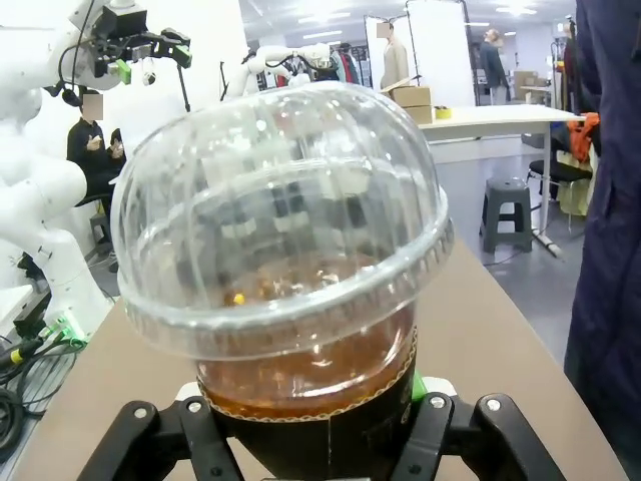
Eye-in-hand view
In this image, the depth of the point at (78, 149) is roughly 2.34 metres.
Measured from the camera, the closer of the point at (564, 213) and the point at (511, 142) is the point at (564, 213).
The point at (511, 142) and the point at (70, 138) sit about 5.23 metres from each other.
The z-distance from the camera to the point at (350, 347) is 0.09 metres.
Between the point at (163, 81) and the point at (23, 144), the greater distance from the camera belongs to the point at (163, 81).
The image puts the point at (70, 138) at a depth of 2.36 metres.
